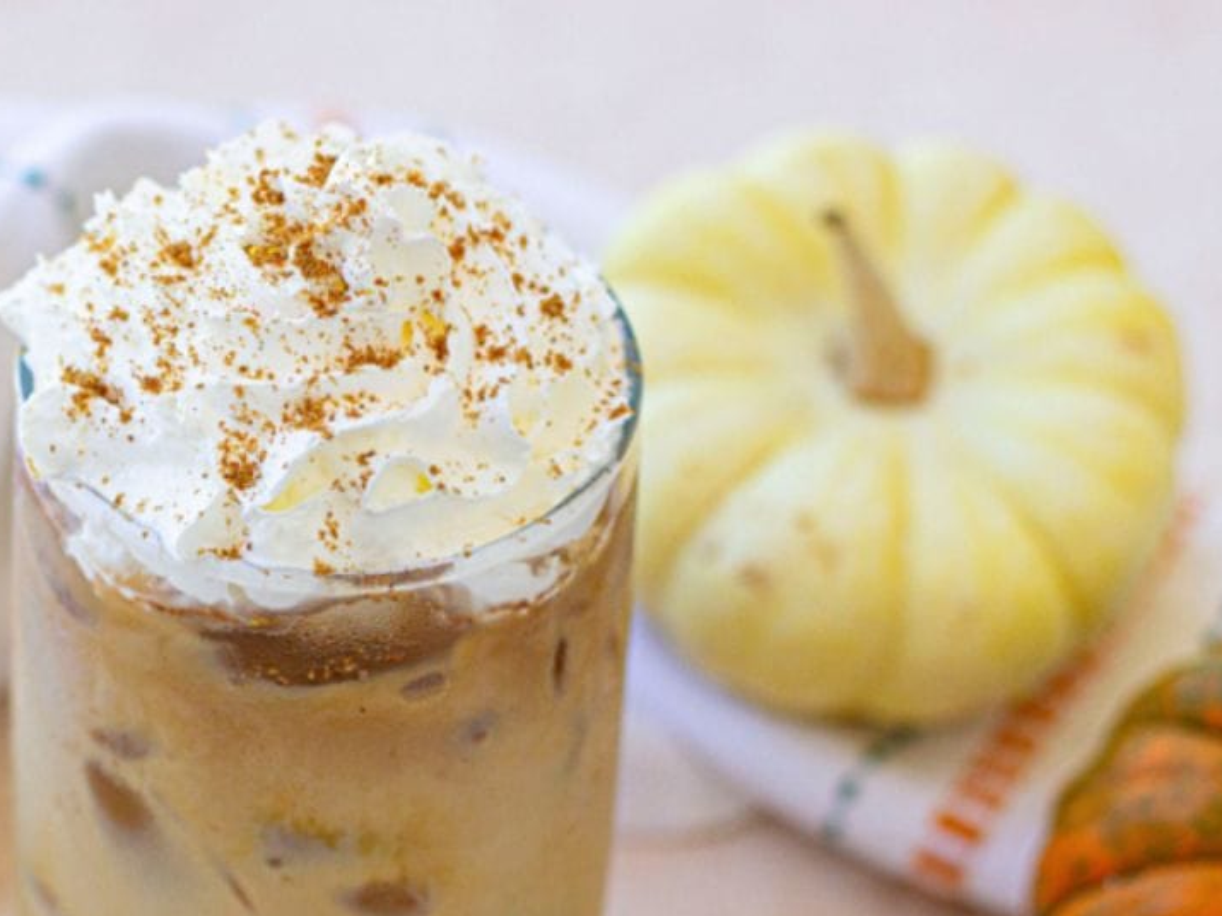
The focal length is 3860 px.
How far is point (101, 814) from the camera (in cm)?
48.2
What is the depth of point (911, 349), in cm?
59.0
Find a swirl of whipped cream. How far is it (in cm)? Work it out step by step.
Pixel: (315, 369)
Edges: (26, 388), (629, 358)
Apparent size = sqrt((629 - 26)^2 + (388 - 358)^2) = 604 px
True size: about 7.1 cm
Distance from the camera = focal length * true size / apparent size = 3860 * 7.1 / 604 = 45.4 cm
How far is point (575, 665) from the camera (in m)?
0.471
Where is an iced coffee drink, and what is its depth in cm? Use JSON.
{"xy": [317, 699], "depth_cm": 45.4}
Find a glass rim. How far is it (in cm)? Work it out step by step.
Pixel: (411, 571)
Edges: (36, 484), (626, 460)
Apparent size = sqrt((626 - 36)^2 + (484 - 460)^2) = 590 px
True size: about 6.8 cm
Distance from the camera = focal length * true size / apparent size = 3860 * 6.8 / 590 = 44.5 cm
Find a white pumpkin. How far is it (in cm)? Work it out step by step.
Pixel: (889, 424)
Edges: (778, 142), (995, 699)
Apparent size = sqrt((995 - 778)^2 + (699 - 142)^2) = 598 px
True size: about 9.1 cm
Distance from the camera = focal length * true size / apparent size = 3860 * 9.1 / 598 = 58.7 cm
